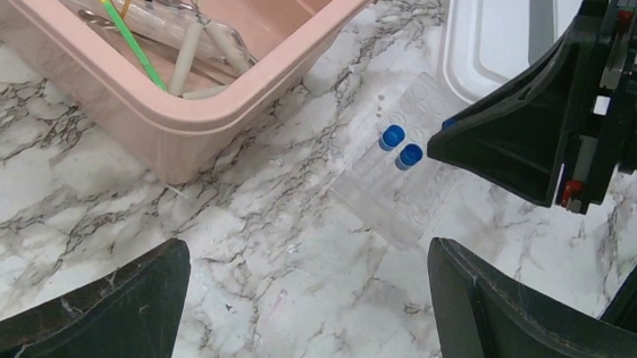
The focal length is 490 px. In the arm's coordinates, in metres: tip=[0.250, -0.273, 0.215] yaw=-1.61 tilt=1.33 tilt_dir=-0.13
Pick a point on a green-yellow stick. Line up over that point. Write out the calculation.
Green-yellow stick: pixel (132, 41)
Where the gripper would land: (223, 341)
Offset right in the picture ≈ -0.084 m
Offset up in the picture ≈ 0.184 m
Picture right, in the arm's axes = (cos(yaw), sin(yaw)) = (cos(-1.61), sin(-1.61)) = (-0.039, -0.999)
Picture up, in the arm's axes = (-sin(yaw), cos(yaw)) = (0.999, -0.039)
Move = offset right * picture right + offset up * picture up = -0.084 * (-0.039, -0.999) + 0.184 * (0.999, -0.039) = (0.187, 0.077) m
Target = tip + move = (0.250, -0.273) + (0.187, 0.077) = (0.437, -0.196) m
Length of the move = sqrt(0.187^2 + 0.077^2) = 0.202 m
Lined up to begin with (within 0.02 m)? 0.202 >= 0.02, so no
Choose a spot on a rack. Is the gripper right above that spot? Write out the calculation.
Rack: pixel (384, 200)
Where the gripper would land: (223, 341)
Offset right in the picture ≈ 0.119 m
Offset up in the picture ≈ 0.114 m
Picture right, in the arm's axes = (cos(yaw), sin(yaw)) = (cos(-1.61), sin(-1.61)) = (-0.039, -0.999)
Picture up, in the arm's axes = (-sin(yaw), cos(yaw)) = (0.999, -0.039)
Move = offset right * picture right + offset up * picture up = 0.119 * (-0.039, -0.999) + 0.114 * (0.999, -0.039) = (0.109, -0.123) m
Target = tip + move = (0.250, -0.273) + (0.109, -0.123) = (0.359, -0.396) m
Length of the move = sqrt(0.109^2 + (-0.123)^2) = 0.164 m
Lined up (within 0.02 m)? 0.164 >= 0.02, so no
